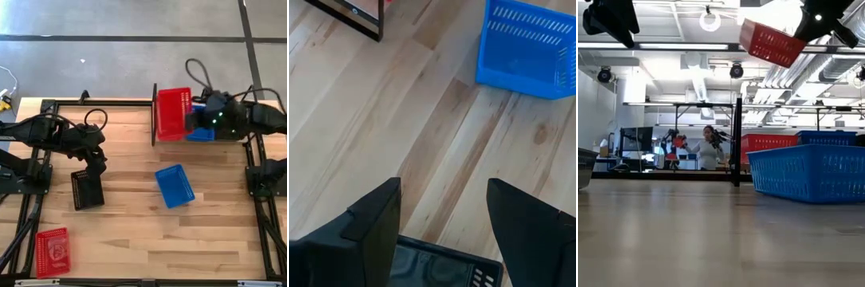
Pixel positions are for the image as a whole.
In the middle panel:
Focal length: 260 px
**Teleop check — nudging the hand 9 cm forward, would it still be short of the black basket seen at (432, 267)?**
Yes

